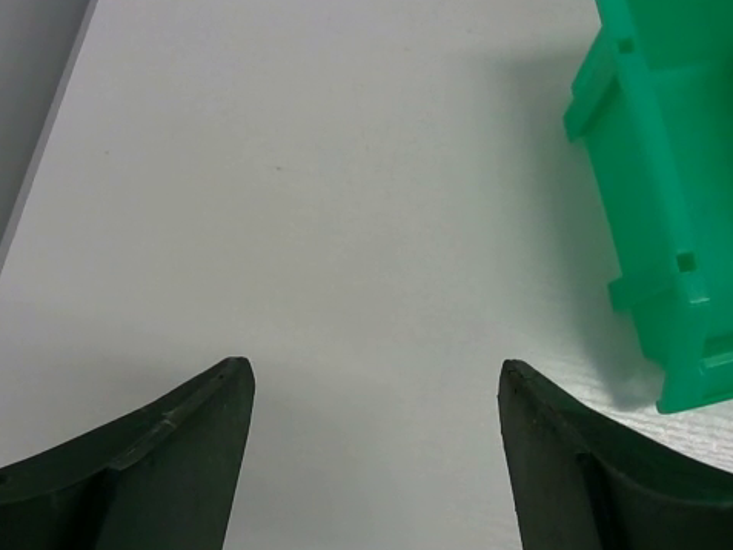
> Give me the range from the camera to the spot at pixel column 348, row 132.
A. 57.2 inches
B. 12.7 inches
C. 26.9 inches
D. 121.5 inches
B.
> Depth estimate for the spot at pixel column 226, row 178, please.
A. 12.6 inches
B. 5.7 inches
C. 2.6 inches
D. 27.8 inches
A.
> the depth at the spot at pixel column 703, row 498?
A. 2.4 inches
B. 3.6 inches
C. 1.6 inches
A.
